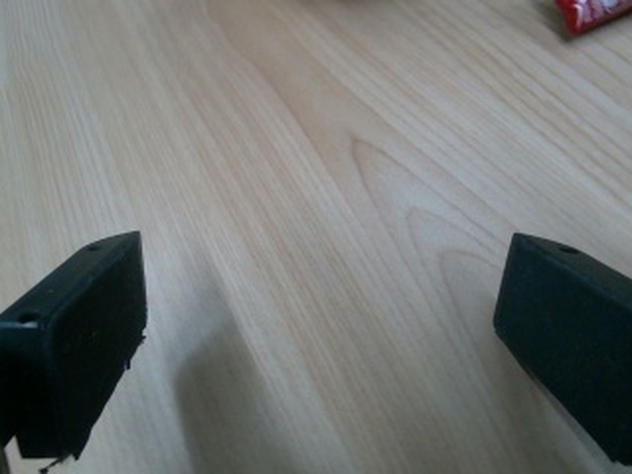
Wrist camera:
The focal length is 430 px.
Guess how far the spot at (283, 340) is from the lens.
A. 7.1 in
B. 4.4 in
B
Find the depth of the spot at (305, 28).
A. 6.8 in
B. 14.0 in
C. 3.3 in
A
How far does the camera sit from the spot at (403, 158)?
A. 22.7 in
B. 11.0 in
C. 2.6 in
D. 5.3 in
D
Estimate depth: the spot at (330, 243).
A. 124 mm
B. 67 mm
A
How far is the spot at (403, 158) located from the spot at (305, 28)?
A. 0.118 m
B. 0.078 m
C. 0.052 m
B
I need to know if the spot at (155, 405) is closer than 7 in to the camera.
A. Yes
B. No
A
